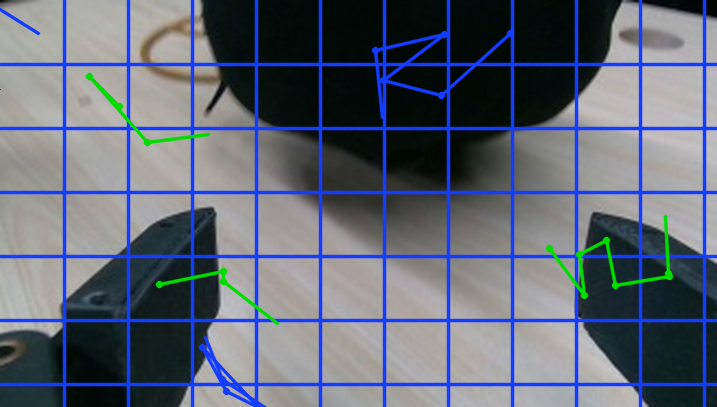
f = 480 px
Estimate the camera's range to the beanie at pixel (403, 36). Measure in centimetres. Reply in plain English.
Estimated at 15.2 centimeters.
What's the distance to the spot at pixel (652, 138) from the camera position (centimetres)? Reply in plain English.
Maybe 27.4 centimeters.
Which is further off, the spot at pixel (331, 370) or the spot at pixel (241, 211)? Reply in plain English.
The spot at pixel (241, 211) lies farther out.
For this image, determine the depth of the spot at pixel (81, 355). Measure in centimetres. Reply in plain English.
6.1 centimeters or so.
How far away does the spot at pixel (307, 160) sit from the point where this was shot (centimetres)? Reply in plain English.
The camera is 26.8 centimeters from the spot at pixel (307, 160).
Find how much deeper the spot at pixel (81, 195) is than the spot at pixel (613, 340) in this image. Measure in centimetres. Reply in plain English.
Something like 16.0 centimeters.
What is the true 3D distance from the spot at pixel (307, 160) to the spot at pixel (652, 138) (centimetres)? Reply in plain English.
Approximately 19.9 centimeters.
